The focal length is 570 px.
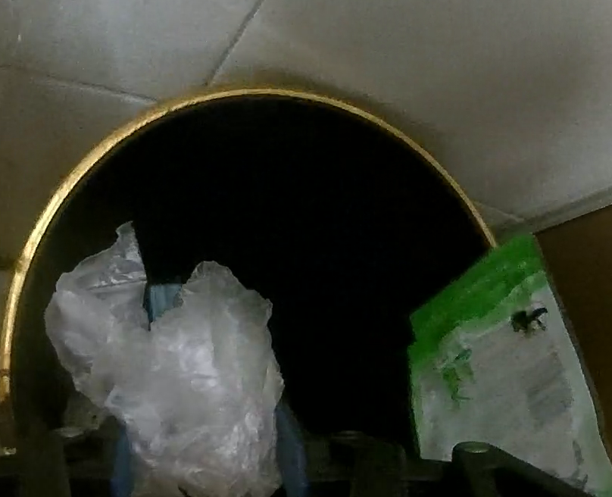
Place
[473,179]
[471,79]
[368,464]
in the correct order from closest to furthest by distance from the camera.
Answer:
[368,464], [471,79], [473,179]

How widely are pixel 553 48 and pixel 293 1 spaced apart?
0.321 ft

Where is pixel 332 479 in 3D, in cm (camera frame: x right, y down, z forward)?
(0.6, 4.2, 9.8)

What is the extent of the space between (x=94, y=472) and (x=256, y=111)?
15.5cm

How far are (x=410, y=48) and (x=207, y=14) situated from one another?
0.075 meters

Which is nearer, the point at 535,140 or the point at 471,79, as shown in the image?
the point at 471,79

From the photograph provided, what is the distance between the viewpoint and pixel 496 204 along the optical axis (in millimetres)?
312

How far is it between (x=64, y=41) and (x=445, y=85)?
0.153m

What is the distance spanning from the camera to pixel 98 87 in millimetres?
230

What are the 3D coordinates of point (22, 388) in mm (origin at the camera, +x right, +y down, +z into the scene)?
(-83, 41, 149)

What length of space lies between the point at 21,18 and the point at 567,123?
231mm

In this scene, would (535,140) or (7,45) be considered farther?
(535,140)

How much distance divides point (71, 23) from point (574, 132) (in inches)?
8.60

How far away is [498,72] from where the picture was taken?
209 mm

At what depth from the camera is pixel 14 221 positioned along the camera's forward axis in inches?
14.58

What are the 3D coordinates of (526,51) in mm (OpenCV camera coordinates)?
(85, -73, 195)

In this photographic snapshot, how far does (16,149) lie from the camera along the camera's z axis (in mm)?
277

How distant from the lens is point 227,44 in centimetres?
20.5

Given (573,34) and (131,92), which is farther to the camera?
(131,92)

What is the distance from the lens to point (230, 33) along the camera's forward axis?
0.200 meters

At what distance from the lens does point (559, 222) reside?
31.1 centimetres

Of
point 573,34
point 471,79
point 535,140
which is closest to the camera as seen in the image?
point 573,34

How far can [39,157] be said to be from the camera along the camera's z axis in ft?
0.945
